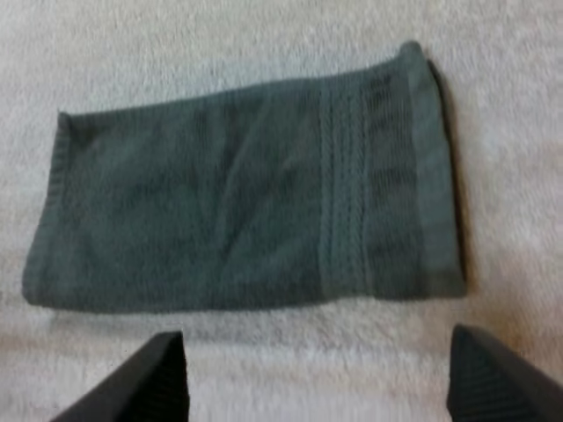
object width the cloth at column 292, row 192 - 13.7 centimetres
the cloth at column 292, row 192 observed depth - 31.2 centimetres
